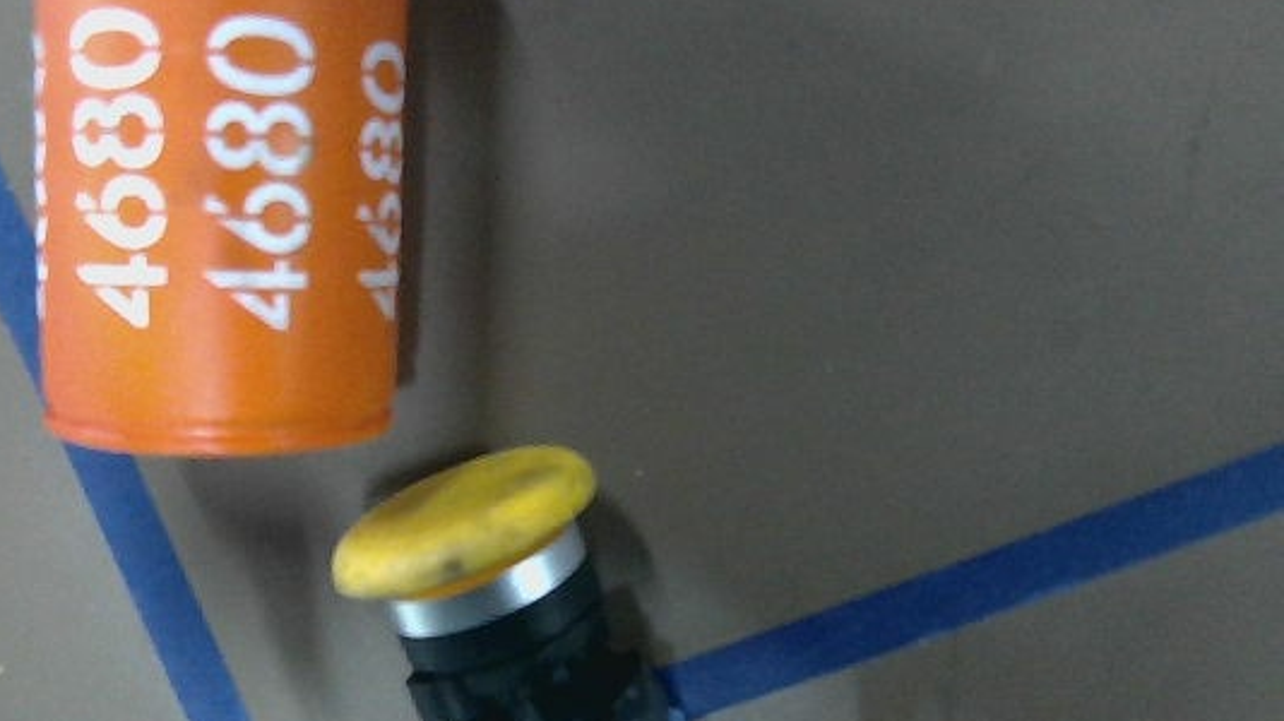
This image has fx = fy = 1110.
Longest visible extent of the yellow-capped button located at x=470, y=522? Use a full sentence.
The actual length of the yellow-capped button located at x=470, y=522 is close to 38 mm.

